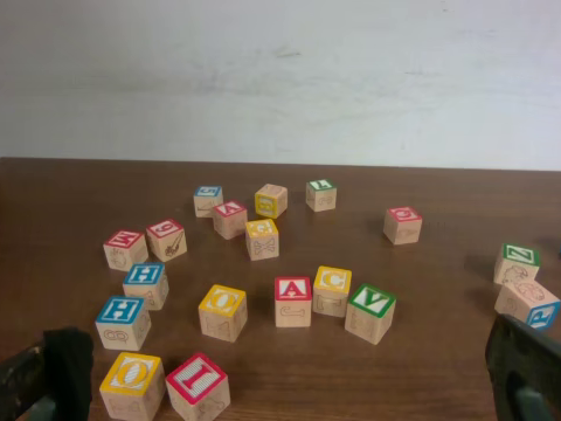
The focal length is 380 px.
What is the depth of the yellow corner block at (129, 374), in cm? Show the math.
Physical span: about 2.9 cm
Endpoints: (127, 395), (133, 353)
Span in pixels = sqrt((133 - 127)^2 + (395 - 353)^2) = 42 px
Distance from the camera = focal length * physical span / span in pixels = 380 * 2.9 / 42 = 26.2 cm
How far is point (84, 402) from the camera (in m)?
0.085
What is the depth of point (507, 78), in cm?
53.4
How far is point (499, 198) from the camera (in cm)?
51.9
